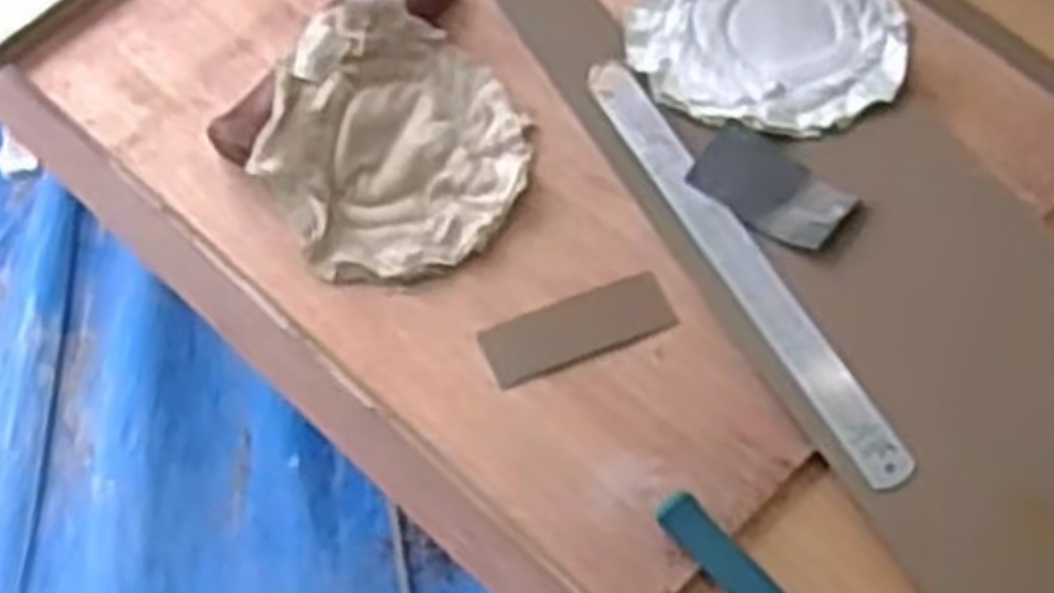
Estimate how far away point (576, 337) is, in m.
0.859
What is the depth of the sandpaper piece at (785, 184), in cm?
89.1
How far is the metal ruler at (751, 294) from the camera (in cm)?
88.0
